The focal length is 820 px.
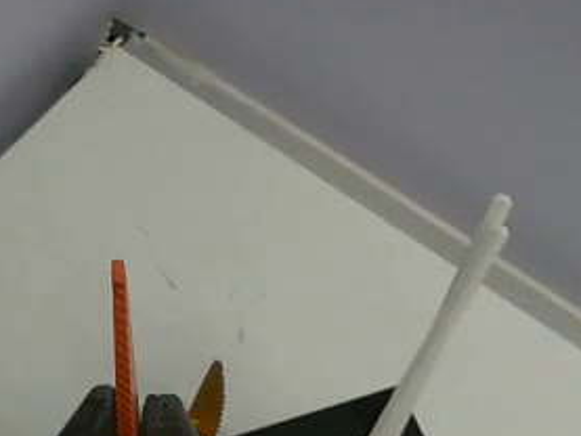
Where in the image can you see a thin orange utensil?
(122,334)

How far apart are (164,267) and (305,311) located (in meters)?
0.090

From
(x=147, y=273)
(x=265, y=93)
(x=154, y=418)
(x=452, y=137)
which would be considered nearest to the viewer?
(x=154, y=418)

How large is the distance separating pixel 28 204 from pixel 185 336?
12.3 cm

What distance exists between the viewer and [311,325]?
499mm

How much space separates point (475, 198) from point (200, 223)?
190mm

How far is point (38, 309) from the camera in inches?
17.40

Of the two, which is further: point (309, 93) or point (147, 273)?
point (309, 93)

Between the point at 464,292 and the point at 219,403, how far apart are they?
3.98 inches

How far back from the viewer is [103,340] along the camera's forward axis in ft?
1.461

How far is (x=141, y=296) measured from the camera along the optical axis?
18.45 inches

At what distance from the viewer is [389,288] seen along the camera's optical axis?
0.536m

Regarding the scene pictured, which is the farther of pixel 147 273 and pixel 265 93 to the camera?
pixel 265 93

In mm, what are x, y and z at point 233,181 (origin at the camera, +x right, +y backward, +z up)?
(-38, -542, 23)

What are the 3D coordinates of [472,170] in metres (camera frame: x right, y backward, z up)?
(0.117, -0.564, 0.029)

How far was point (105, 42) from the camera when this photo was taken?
613mm

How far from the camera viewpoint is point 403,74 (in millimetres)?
540

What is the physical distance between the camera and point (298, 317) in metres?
0.498
